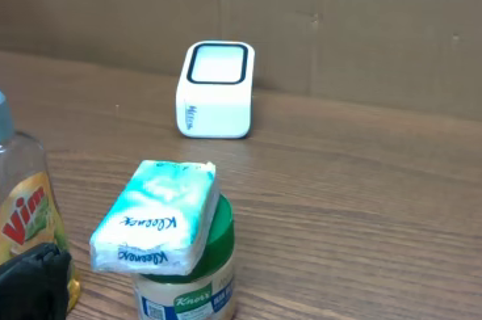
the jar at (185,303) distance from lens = 250 millimetres
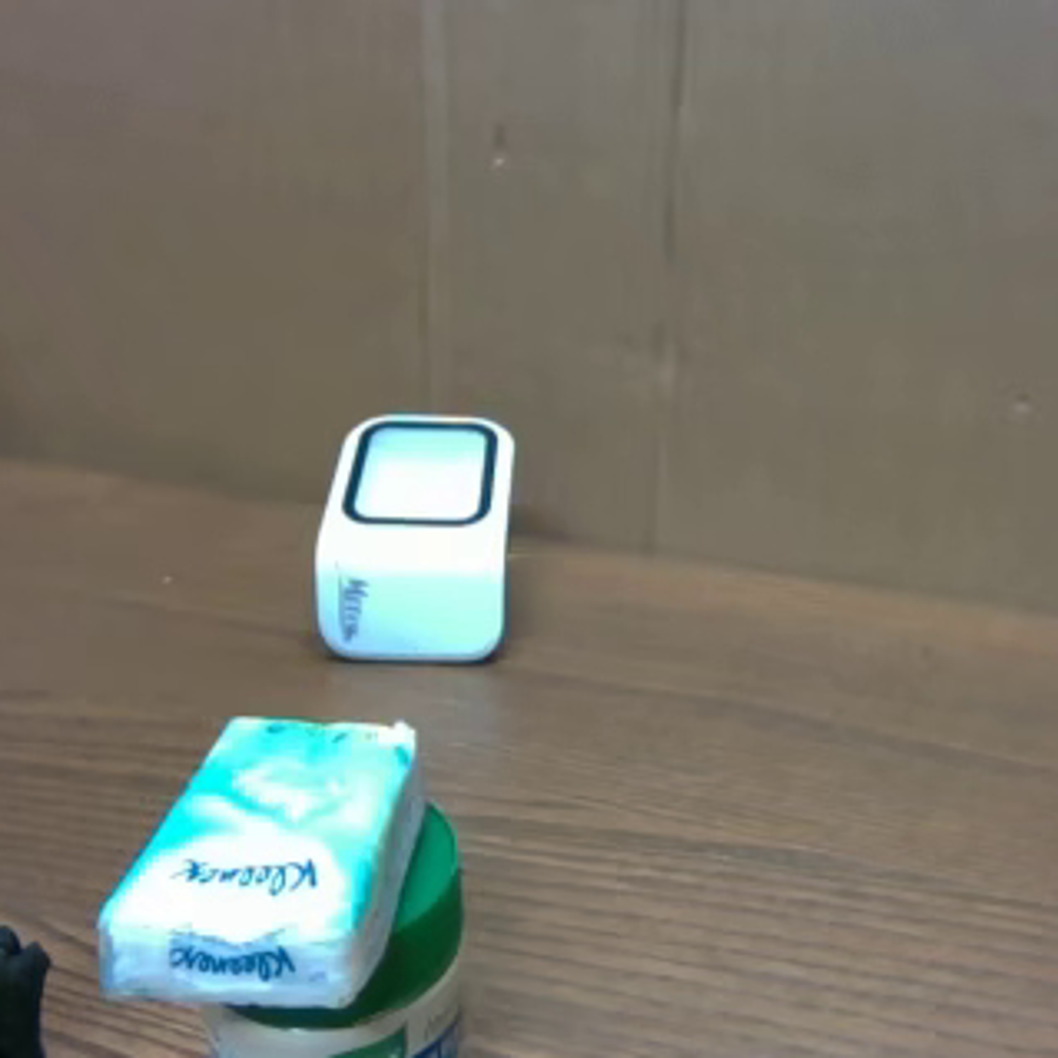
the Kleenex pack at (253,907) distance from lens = 211 millimetres
